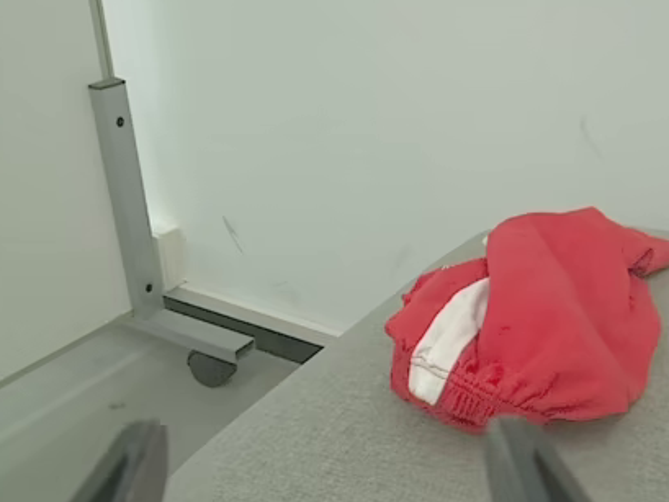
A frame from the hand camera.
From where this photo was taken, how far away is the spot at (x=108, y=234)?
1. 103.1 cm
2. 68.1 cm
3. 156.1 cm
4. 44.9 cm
1.
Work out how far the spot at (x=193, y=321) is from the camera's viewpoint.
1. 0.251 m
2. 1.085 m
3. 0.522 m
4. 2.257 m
2.
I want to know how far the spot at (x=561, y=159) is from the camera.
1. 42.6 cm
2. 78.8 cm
2.
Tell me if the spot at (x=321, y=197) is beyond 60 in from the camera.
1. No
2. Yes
1.
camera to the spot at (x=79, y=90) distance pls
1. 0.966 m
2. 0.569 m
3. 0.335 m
1.
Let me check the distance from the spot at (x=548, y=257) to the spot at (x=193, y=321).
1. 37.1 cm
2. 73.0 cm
2.
